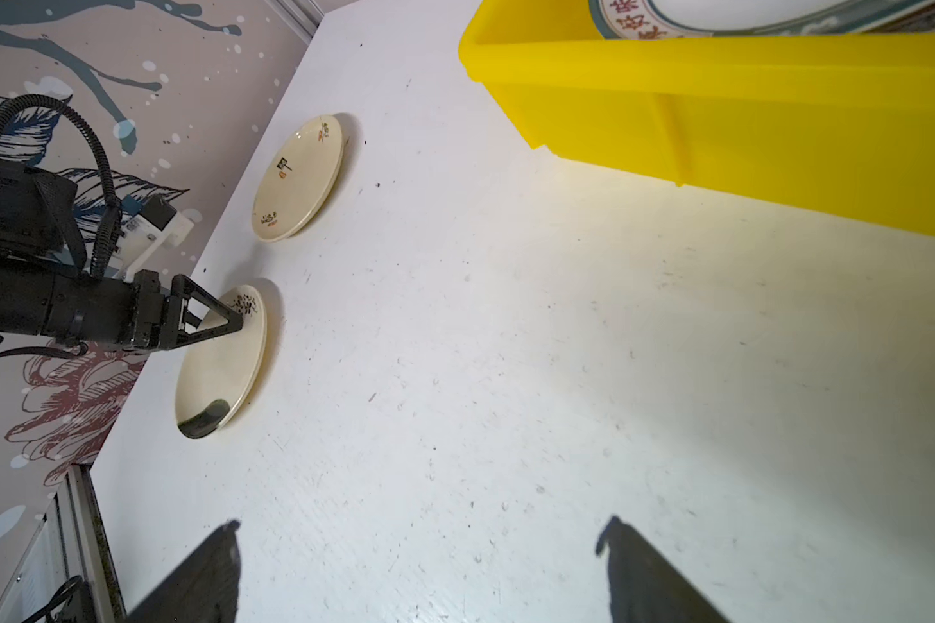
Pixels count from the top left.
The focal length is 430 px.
Q: What's the left-right separation from the fingertips to the yellow bin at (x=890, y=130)? Roughly is fine. Reply in plain English.
A: Close to 14 cm to the right.
Q: Report the distance the yellow bin lies ahead of the fingertips along the gripper's heading. Roughly is fine. Reply in plain English.
A: About 8 cm, forward only.
